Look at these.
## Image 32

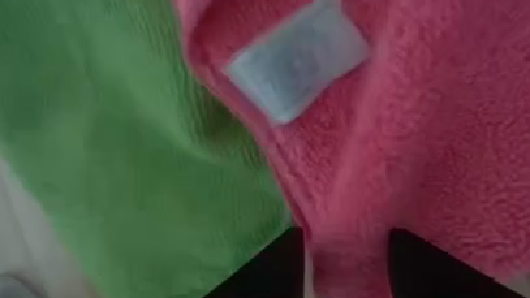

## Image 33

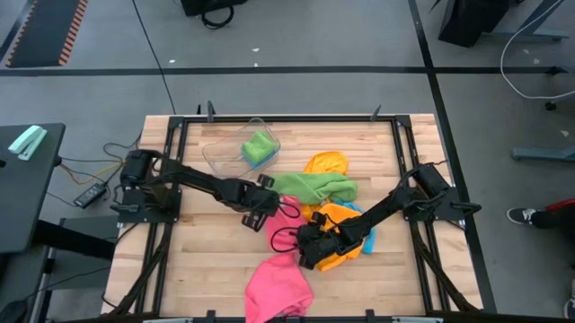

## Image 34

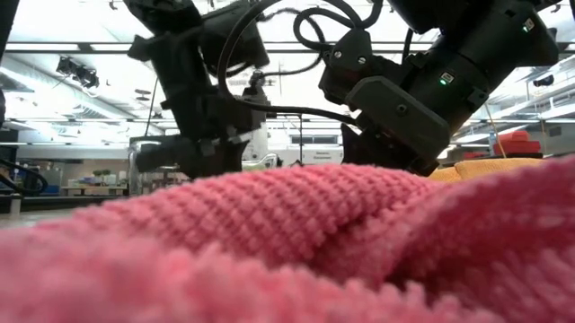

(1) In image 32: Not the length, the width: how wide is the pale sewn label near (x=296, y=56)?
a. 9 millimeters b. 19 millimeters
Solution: b
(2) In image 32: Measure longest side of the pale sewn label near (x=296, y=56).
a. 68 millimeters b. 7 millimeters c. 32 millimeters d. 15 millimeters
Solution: c
